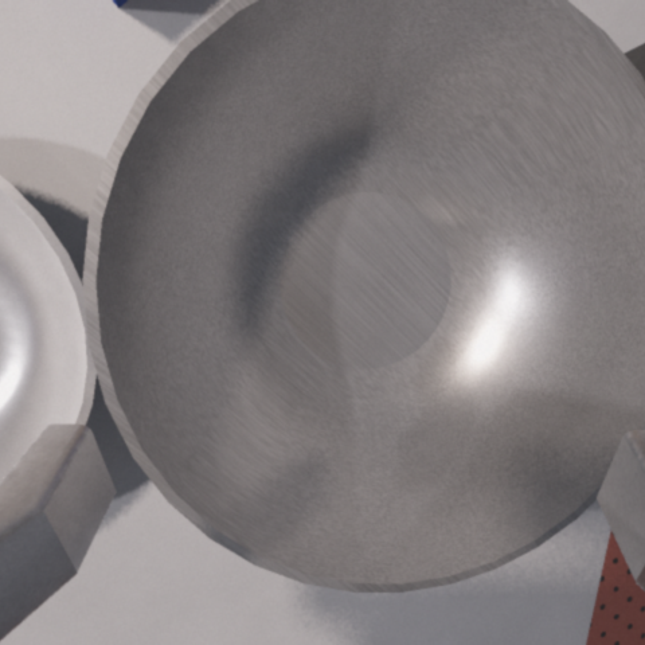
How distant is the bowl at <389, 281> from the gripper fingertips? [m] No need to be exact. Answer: approx. 0.13m
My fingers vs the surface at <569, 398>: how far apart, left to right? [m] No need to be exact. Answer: 0.08m to the right
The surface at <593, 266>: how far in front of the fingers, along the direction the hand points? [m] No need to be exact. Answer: approx. 0.11m
